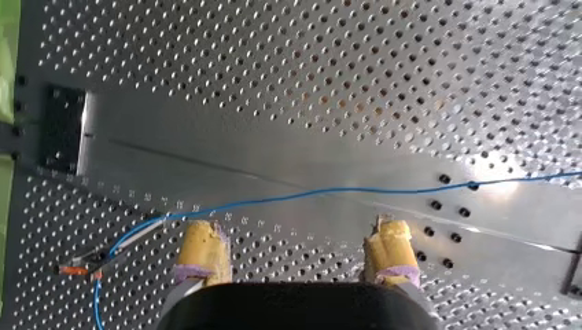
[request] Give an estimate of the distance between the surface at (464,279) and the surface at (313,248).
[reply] 173 millimeters
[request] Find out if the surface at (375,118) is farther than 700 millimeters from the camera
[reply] no
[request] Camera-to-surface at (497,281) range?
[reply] 463 millimeters
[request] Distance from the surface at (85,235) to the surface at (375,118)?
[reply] 375 millimeters
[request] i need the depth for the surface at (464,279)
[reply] 467 millimeters
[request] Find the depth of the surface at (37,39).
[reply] 477 millimeters
